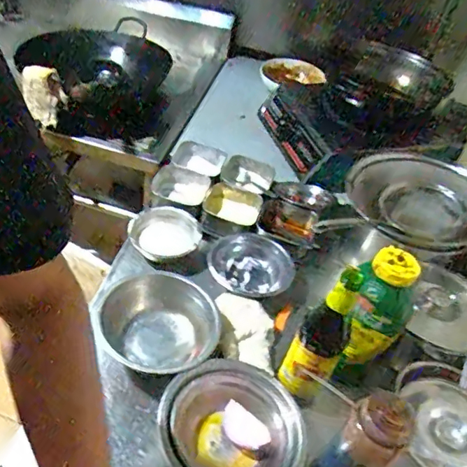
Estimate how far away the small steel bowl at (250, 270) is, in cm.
87.0
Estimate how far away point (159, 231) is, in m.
0.882
